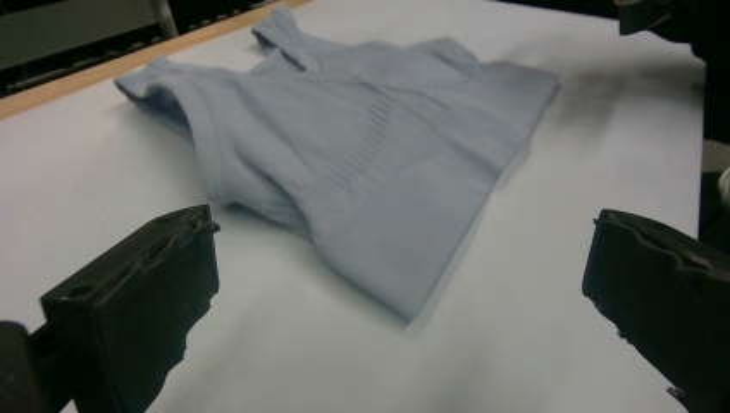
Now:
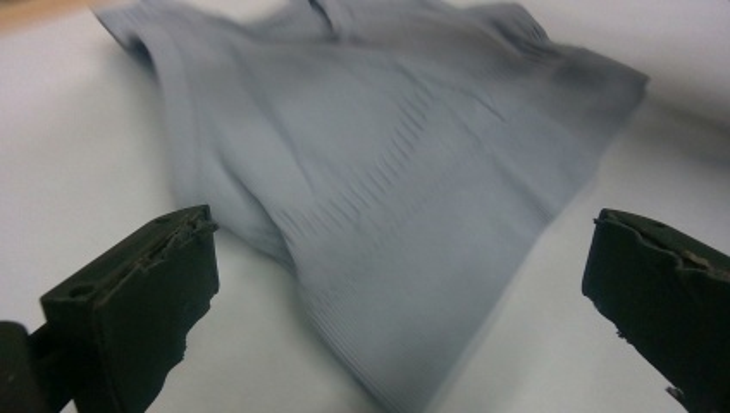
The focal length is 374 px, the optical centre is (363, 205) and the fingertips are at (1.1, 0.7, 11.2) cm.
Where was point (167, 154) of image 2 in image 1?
[187, 171]
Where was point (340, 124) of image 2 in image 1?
[323, 126]
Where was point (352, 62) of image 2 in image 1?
[325, 83]
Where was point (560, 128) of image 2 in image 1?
[496, 112]
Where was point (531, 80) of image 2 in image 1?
[467, 84]
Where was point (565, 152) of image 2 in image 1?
[502, 128]
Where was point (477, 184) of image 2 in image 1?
[437, 155]
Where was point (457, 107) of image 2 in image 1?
[412, 104]
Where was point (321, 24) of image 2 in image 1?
[295, 70]
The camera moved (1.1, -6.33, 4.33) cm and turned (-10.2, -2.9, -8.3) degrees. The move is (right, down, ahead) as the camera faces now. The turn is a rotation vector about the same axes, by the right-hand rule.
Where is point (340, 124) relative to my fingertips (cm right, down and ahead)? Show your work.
Same point in image 1: (323, 126)
Lens distortion: small
Corrected for the turn = (323, 126) rotated by (10.2, 2.9, 8.3) degrees = (358, 50)
Shift in y = 50 − 124 = -74 px
Pixels from centre = 50 − 205 = -155 px
Depth = (focal length × move down − pixels from centre × move ahead) ÷ shift = (374 × (-6.33) − (-155) × 4.33) ÷ (-74) = (-2367.42 − (-671.15)) ÷ (-74) = -1696.27 ÷ (-74) = 22.9 cm
Right of the camera = (x − centre x) × depth ÷ focal length = (340 − 363) × 22.9 ÷ 374 = -1.4 cm
Down from the camera = (y − centre y) × depth ÷ focal length = (124 − 205) × 22.9 ÷ 374 = -5.0 cm
Offset = (right, down, depth) − fingertips = (-1.4, -5.0, 22.9) − (1.1, 0.7, 11.2) = (-2.5, -5.7, 11.7) cm
Between the fingers? no
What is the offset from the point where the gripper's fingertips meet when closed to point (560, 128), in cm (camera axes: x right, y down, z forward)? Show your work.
Same point in image 1: (496, 112)
Lens distortion: small
Corrected for the turn = (496, 112) rotated by (10.2, 2.9, 8.3) degrees = (545, 59)
Shift in y = 59 − 128 = -69 px
Pixels from centre = 59 − 205 = -146 px
Depth = (focal length × move down − pixels from centre × move ahead) ÷ shift = (374 × (-6.33) − (-146) × 4.33) ÷ (-69) = (-2367.42 − (-632.18)) ÷ (-69) = -1735.24 ÷ (-69) = 25.1 cm
Right of the camera ≈ 13.3 cm
Down from the camera ≈ -5.3 cm
Offset = (right, down, depth) − fingertips = (13.3, -5.3, 25.1) − (1.1, 0.7, 11.2) = (12.2, -6.0, 13.9) cm
Between the fingers? no
